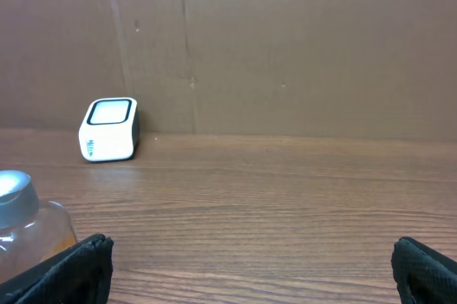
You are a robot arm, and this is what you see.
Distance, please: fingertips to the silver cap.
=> 6.4 in
